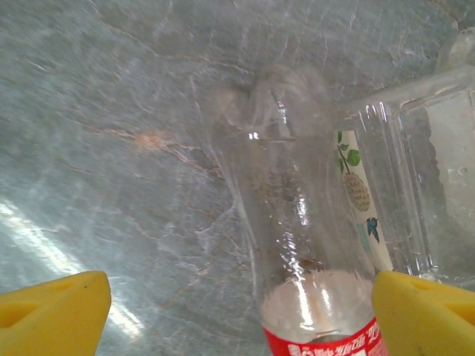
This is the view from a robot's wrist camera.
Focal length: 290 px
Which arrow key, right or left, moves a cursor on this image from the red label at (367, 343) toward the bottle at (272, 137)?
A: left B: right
A
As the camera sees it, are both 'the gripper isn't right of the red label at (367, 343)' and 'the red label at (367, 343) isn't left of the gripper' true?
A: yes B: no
A
